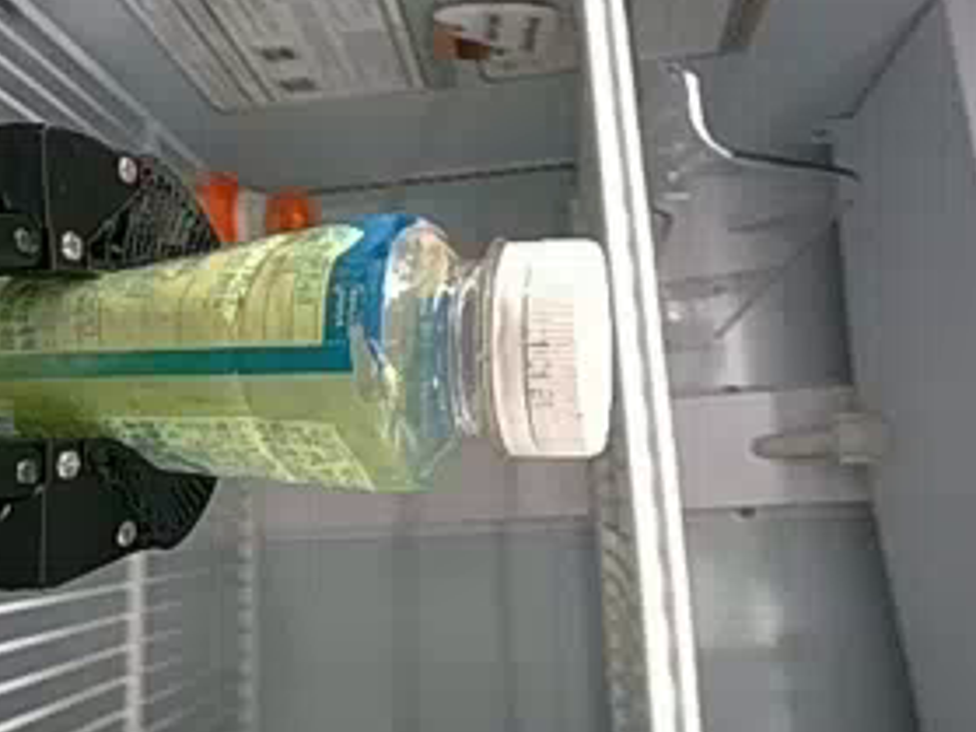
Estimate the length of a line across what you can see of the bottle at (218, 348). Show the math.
Physical size ≈ 4.3 cm
Endpoints: (218, 253), (218, 474)
Size in the image = 474 − 253 = 221 px
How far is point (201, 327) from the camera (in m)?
0.134
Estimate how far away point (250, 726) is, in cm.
57.5
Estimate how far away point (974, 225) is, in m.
0.397
